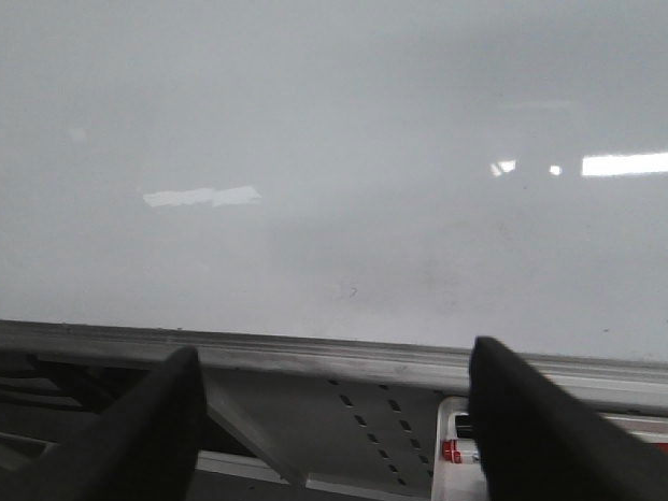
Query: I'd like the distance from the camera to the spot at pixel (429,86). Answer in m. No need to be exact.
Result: ~0.21 m
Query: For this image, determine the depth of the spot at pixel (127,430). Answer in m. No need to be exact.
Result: ~0.08 m
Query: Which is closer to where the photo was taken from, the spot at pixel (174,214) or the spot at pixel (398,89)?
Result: The spot at pixel (398,89)
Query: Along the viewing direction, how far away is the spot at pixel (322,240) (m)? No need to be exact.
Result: ~0.25 m
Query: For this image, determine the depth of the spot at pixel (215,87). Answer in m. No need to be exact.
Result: ~0.25 m
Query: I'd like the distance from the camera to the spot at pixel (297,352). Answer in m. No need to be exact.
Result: ~0.27 m
